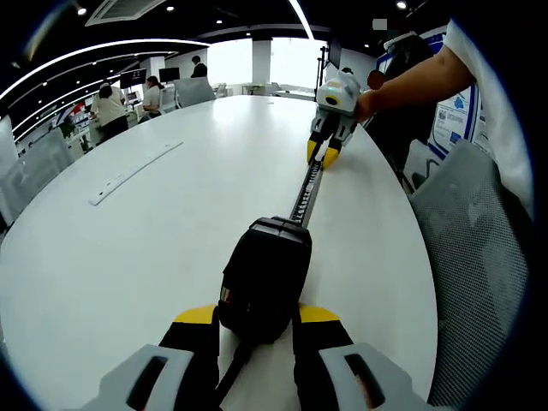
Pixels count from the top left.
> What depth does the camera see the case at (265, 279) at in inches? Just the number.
3.6
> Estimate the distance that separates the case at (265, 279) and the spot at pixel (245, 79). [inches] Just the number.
248.7
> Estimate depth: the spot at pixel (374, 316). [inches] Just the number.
5.4
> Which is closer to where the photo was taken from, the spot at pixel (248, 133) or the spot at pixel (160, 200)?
spot at pixel (160, 200)
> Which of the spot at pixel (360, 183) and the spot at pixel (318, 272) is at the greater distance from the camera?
spot at pixel (360, 183)
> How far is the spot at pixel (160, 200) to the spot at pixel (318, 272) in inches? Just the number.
9.9
